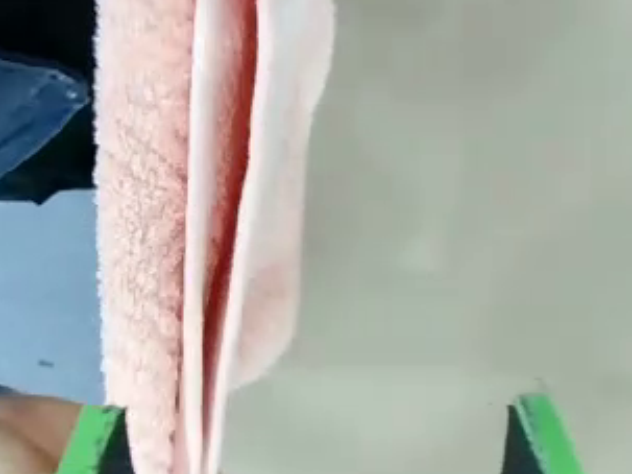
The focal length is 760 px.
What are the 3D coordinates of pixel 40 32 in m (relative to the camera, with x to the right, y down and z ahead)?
(-0.198, -0.146, 0.506)

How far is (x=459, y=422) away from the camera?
0.578 m

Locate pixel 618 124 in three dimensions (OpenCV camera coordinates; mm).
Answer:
(219, -81, 514)

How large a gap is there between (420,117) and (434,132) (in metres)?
0.015

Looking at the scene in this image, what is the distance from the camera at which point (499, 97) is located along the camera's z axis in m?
0.535

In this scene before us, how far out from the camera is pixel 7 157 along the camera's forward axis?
1.795 feet

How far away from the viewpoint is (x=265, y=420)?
623 mm

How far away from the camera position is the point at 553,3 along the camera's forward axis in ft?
1.686

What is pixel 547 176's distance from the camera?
53.4cm

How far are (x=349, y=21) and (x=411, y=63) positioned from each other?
5.8 centimetres

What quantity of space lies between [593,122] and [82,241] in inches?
53.51

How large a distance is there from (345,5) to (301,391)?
308mm

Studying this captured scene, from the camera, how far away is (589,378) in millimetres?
545

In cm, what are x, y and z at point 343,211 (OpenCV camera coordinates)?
(2.1, -1.9, 57.9)

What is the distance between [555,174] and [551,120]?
0.040 meters

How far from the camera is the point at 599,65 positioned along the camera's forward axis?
0.511 metres

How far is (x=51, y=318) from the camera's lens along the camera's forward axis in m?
1.717

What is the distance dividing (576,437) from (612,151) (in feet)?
0.727
